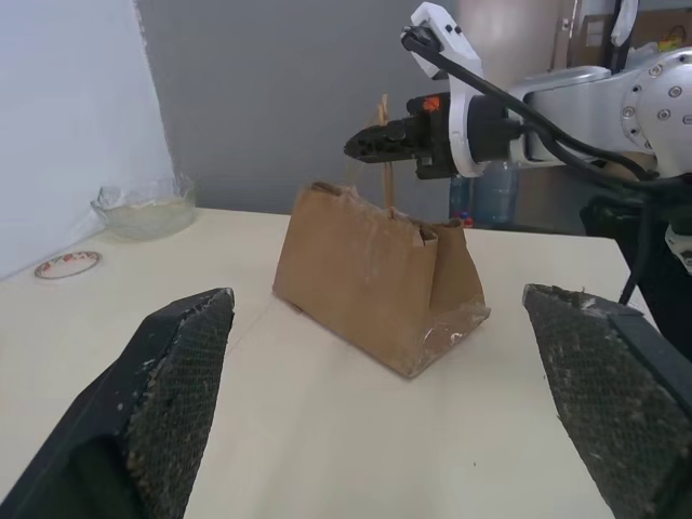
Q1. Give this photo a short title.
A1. Robot arm handling a paper bag

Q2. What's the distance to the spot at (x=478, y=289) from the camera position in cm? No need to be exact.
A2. 37 cm

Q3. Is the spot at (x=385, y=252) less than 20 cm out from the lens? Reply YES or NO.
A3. NO

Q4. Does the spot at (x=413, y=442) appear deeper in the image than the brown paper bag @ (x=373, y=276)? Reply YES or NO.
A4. NO

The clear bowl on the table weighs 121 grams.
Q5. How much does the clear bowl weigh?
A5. 121 grams

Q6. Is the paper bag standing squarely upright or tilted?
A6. It is tilted to one side.

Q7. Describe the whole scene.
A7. A white and black robot arm reaches in from the right and its gripper is at the handles of a brown paper bag on a pale tabletop. A clear bowl and a small round item with a red and white rim sit to the left, near the wall. Two dark, textured gripper fingers frame the view from the lower corners.

